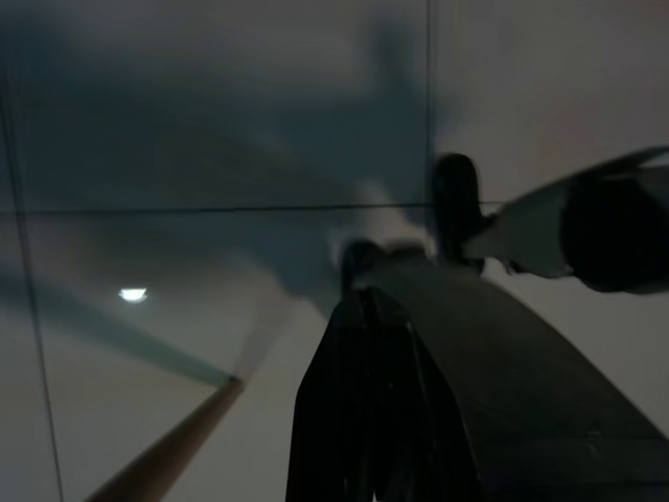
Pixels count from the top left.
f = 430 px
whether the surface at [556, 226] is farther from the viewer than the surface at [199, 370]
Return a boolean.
false
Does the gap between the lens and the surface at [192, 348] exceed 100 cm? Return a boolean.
false
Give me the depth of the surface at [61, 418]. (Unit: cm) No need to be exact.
Close to 61 cm.
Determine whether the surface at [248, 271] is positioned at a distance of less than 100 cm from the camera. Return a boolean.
true
